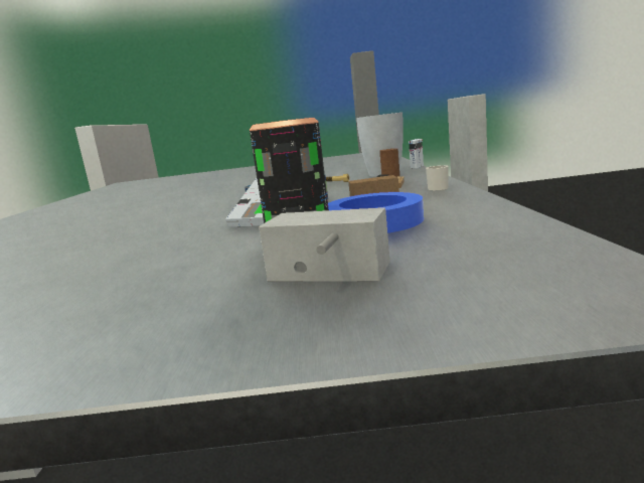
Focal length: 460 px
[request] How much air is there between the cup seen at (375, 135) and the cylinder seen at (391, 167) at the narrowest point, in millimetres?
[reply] 14
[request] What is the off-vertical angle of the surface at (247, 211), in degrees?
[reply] 69
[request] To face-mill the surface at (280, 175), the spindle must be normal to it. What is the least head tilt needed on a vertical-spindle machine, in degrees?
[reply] 90
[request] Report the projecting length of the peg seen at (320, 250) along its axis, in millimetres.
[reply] 33
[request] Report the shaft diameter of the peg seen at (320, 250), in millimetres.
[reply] 6
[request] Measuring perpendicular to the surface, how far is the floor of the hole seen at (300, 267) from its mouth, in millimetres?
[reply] 4
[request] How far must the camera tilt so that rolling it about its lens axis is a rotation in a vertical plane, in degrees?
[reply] 15
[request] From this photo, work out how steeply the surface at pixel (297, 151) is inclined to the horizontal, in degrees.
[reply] 90
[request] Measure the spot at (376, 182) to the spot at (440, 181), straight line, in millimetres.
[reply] 94
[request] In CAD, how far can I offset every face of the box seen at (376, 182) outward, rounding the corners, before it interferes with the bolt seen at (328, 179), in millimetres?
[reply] 181
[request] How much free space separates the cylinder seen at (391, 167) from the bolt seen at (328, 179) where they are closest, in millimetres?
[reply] 63
